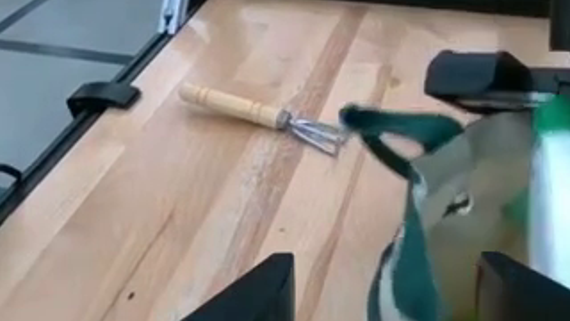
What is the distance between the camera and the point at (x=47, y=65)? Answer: 2.264m
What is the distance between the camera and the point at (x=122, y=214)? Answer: 0.412m
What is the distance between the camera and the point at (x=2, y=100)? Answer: 2.087m
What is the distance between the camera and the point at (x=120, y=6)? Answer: 2.660m
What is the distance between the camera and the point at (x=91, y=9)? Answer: 2.639m
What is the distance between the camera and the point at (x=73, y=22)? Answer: 2.550m
